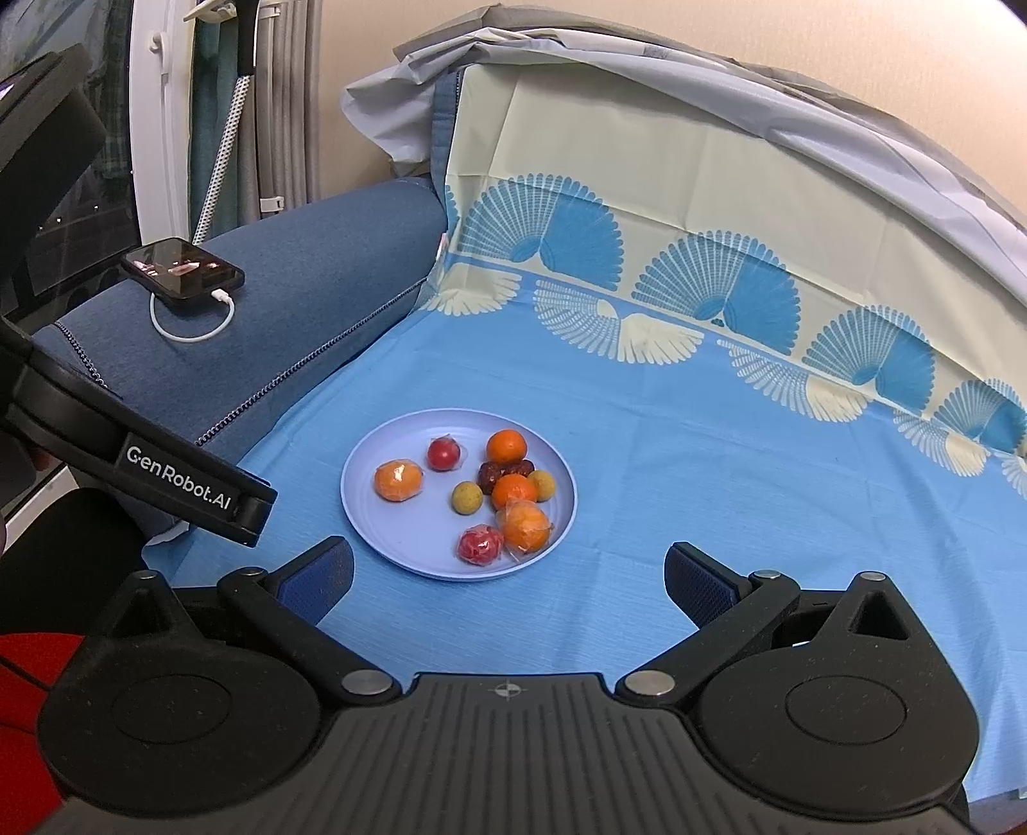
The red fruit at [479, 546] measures 3 centimeters across.
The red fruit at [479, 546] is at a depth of 34 centimeters.
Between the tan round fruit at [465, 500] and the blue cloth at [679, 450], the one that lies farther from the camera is the blue cloth.
